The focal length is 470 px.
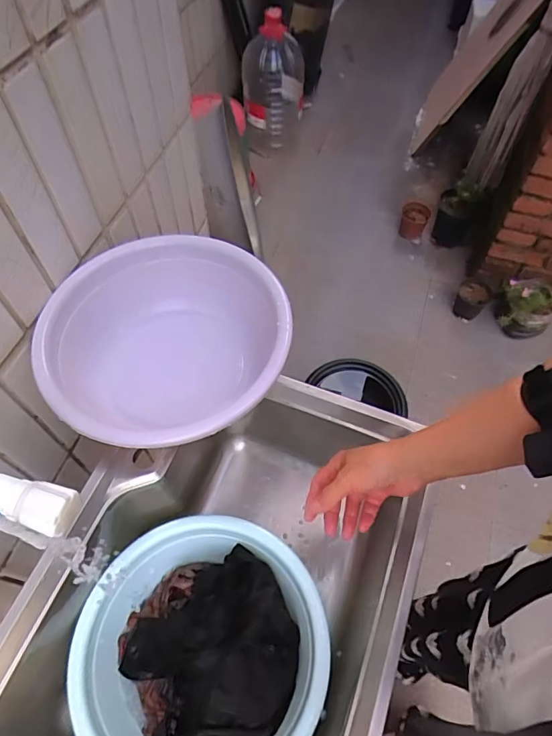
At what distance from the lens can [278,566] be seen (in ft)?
2.25

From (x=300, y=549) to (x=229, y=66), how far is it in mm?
2103

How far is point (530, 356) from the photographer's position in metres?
1.69

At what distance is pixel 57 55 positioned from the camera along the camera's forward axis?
536 millimetres

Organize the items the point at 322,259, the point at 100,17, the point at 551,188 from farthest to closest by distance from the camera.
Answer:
the point at 322,259
the point at 551,188
the point at 100,17

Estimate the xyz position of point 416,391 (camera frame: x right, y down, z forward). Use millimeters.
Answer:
(485, 80, 1613)

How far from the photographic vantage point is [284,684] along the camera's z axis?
59.4 cm

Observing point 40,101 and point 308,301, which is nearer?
point 40,101

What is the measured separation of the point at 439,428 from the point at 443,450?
0.02 m

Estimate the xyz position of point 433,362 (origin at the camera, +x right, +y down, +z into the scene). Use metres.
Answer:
(0.561, -0.020, 1.660)

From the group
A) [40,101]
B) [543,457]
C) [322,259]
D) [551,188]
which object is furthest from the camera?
[322,259]

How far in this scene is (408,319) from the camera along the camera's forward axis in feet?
5.81

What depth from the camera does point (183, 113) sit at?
885mm

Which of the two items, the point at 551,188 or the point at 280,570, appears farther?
the point at 551,188

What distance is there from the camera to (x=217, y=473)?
32.12 inches

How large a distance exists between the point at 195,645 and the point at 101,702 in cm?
13.2

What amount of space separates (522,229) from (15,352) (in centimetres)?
151.4

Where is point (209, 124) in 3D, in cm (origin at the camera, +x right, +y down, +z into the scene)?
(-17.9, -65.6, 125.7)

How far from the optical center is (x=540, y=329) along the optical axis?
1.61m

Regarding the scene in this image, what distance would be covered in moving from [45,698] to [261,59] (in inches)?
84.97

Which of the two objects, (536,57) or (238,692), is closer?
(238,692)

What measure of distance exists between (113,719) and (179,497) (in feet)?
0.94

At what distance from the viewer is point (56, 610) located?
0.63 meters
